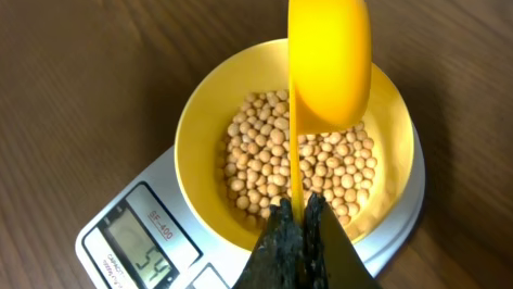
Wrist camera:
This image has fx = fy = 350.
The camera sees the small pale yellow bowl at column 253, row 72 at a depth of 21.0 centimetres.
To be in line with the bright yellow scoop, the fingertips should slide 1.3 centimetres right.
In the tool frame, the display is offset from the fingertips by 8.8 centimetres left, 10.4 centimetres down and 8.4 centimetres forward.
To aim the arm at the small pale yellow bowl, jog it 2.4 centimetres left and 0.4 centimetres up.
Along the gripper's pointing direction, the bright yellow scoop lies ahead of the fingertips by 4.1 centimetres.
